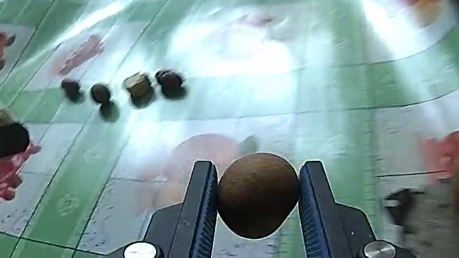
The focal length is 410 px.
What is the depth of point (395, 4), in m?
0.411
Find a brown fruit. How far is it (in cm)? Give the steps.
Pixel: (259, 185)
Edges: (229, 228), (282, 158)
Size in the image = √((282 - 229)² + (228 - 158)²) = 88 px
Physical size ≈ 2.5 cm
Depth = focal length × physical size / size in the image = 410 × 2.5 / 88 = 11.6 cm
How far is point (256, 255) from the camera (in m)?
0.231
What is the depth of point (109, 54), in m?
0.476
